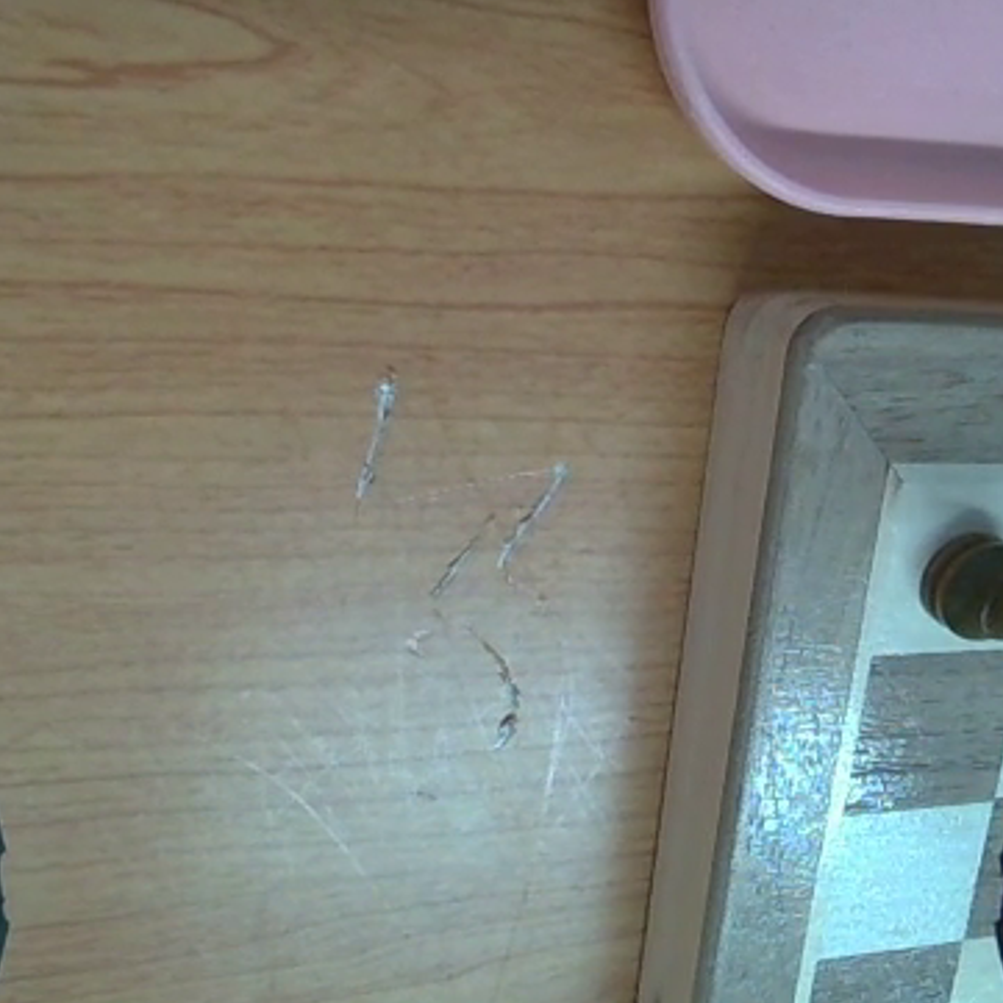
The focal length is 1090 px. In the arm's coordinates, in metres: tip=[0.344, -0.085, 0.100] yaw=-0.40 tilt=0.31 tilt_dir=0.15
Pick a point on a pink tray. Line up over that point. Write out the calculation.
Pink tray: pixel (929, 18)
Going straight down, the gripper lands at: (363, 536)
Gap right in the picture ≈ 0.093 m
Gap up in the picture ≈ 0.081 m
Picture right, in the arm's axes = (cos(yaw), sin(yaw)) = (cos(-0.40), sin(-0.40)) = (0.921, -0.389)
Picture up, in the arm's axes = (-sin(yaw), cos(yaw)) = (0.389, 0.921)
Move = gap right * picture right + gap up * picture up = 0.093 * (0.921, -0.389) + 0.081 * (0.389, 0.921) = (0.117, 0.038) m
Target = tip + move = (0.344, -0.085) + (0.117, 0.038) = (0.461, -0.047) m
Distance to move = sqrt(0.117^2 + 0.038^2) = 0.123 m
Lined up to begin with (within 0.02 m)? 0.123 >= 0.02, so no
